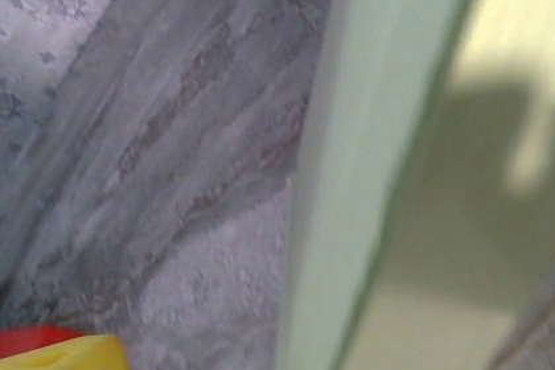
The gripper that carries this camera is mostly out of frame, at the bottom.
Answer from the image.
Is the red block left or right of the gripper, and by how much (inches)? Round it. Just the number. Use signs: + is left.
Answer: +7
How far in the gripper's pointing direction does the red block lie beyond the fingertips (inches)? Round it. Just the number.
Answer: 5
